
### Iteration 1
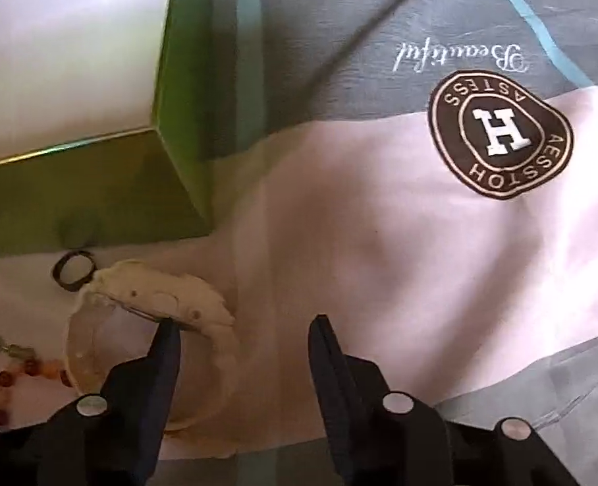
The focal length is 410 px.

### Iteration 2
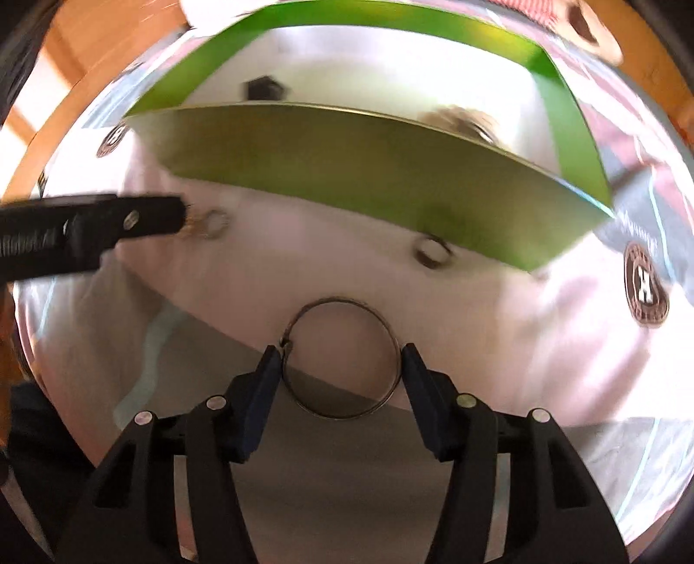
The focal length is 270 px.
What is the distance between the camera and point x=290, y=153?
From the viewpoint of this photo, point x=290, y=153 is 11.3 cm away.
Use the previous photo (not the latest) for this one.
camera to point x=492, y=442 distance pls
The distance from the camera to point x=492, y=442 is 7.3 cm.
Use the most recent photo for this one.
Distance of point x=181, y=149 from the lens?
Point x=181, y=149 is at a depth of 13.0 cm.
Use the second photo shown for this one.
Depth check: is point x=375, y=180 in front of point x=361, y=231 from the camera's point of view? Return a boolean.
True
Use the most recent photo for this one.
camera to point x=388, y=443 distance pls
The camera sees point x=388, y=443 at a depth of 11.1 cm.
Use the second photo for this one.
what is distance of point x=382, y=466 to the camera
The z-distance from the camera to point x=382, y=466 is 10.8 cm.
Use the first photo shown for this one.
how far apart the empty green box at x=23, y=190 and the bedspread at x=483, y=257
A straight line from the empty green box at x=23, y=190 to the bedspread at x=483, y=257 would be 18.0 cm long.
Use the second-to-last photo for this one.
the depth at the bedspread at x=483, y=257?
Measured from the camera, the bedspread at x=483, y=257 is 16.0 cm away.
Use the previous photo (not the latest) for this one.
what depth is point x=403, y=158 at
The distance between the lens and point x=403, y=158 is 17.9 cm.
